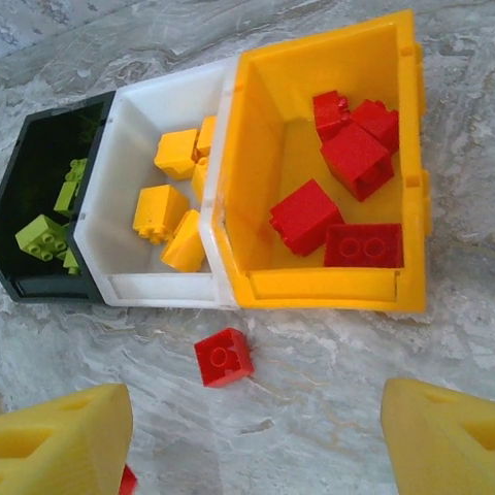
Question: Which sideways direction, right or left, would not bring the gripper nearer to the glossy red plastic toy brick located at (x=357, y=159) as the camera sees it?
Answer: Left.

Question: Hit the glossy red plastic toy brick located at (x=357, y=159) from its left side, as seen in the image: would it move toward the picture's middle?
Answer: No.

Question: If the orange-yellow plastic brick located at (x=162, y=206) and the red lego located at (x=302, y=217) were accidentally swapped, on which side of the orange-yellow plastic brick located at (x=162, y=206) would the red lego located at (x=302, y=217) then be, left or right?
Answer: Left.

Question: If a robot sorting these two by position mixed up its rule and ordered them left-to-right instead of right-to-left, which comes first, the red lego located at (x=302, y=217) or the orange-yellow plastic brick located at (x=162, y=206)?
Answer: The orange-yellow plastic brick.

